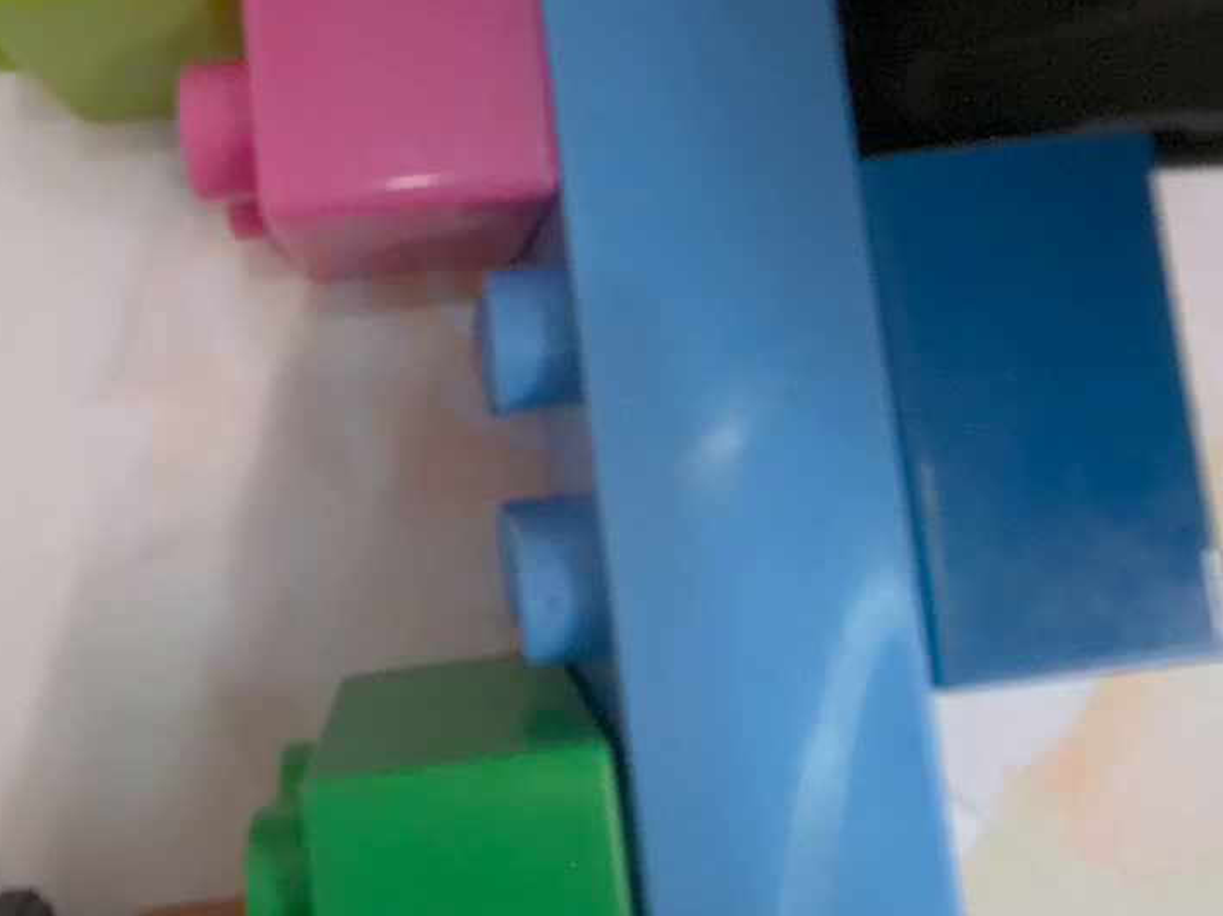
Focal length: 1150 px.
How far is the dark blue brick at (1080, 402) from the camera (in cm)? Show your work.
True size: about 1.9 cm
Opposite edges: (900, 430), (1185, 387)
Apparent size = sqrt((1185 - 900)^2 + (430 - 387)^2) = 288 px
Depth = focal length * true size / apparent size = 1150 * 1.9 / 288 = 7.6 cm
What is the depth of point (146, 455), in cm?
10.8
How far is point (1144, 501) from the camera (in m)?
0.075
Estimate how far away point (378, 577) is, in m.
0.107
